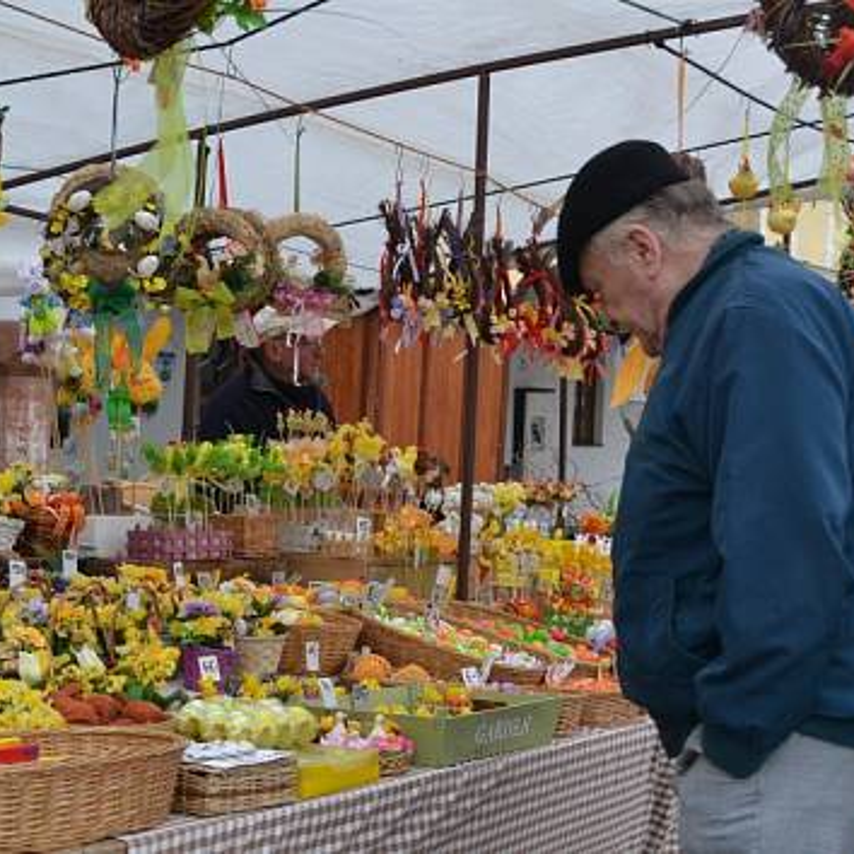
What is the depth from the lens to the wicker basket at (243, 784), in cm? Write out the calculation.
Opposite edges: (175, 791), (296, 785)
Actual size across the line of sight ≈ 23.1 cm
Size in pixels = √((296 − 175)² + (791 − 785)²) = 121 px
Focal length ≈ 1730 px
Depth = focal length × actual size / size in pixels = 1730 × 23.1 / 121 = 330.3 cm
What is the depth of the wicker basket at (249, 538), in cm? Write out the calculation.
Opposite edges: (211, 522), (278, 522)
Actual size across the line of sight ≈ 25.0 cm
Size in pixels = 278 − 211 = 67 px
Depth = focal length × actual size / size in pixels = 1730 × 25.0 / 67 = 645.5 cm
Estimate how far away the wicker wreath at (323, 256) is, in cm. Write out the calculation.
Opposite edges: (309, 213), (309, 309)
Actual size across the line of sight ≈ 31.2 cm
Size in pixels = 309 − 213 = 96 px
Depth = focal length × actual size / size in pixels = 1730 × 31.2 / 96 = 562.2 cm
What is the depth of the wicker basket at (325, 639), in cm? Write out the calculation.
Opposite edges: (283, 644), (356, 643)
Actual size across the line of sight ≈ 21.1 cm
Size in pixels = √((356 − 283)² + (644 − 643)²) = 73 px
Depth = focal length × actual size / size in pixels = 1730 × 21.1 / 73 = 500.0 cm
